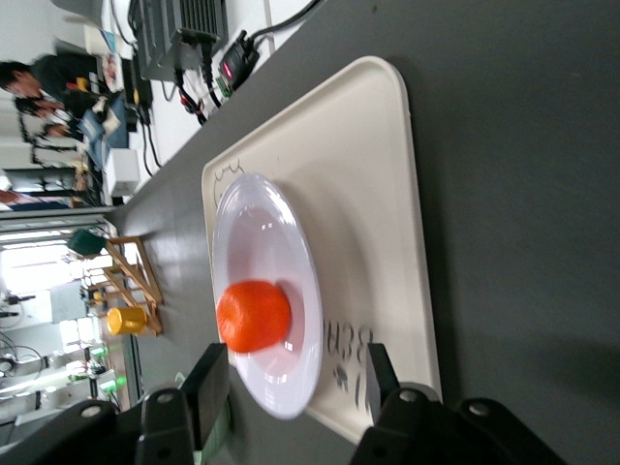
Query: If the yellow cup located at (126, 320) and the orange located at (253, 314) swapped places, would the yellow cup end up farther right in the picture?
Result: yes
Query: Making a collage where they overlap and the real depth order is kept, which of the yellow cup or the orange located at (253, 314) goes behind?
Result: the yellow cup
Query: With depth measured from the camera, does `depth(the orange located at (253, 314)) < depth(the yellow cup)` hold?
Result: yes
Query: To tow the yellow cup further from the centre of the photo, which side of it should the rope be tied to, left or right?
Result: left
